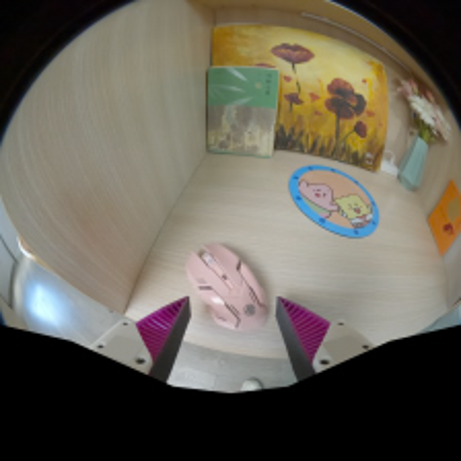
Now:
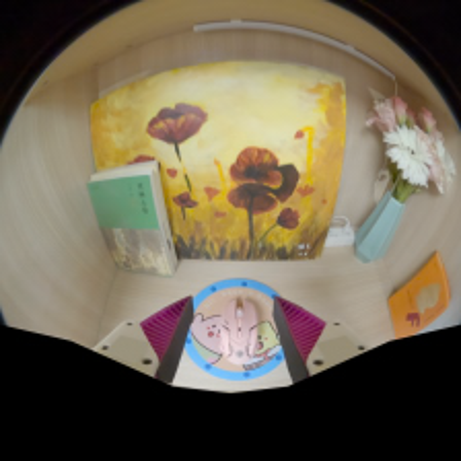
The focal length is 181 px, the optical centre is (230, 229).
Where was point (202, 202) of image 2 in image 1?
[306, 102]
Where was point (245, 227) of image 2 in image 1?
[334, 127]
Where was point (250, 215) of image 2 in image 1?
[337, 118]
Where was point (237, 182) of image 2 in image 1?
[331, 95]
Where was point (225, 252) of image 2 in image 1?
[316, 145]
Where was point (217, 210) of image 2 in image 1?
[316, 110]
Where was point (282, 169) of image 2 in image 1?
[357, 96]
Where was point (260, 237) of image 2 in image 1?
[342, 138]
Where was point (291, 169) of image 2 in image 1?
[361, 98]
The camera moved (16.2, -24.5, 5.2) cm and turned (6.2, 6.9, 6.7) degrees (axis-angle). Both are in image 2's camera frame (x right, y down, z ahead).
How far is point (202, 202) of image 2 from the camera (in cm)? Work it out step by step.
In image 1: (306, 102)
Lens distortion: too large to triangulate
Depth by eye ~ 33.0 cm
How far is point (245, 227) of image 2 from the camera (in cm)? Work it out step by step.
In image 1: (334, 127)
Lens distortion: too large to triangulate
Depth by eye ~ 35.4 cm
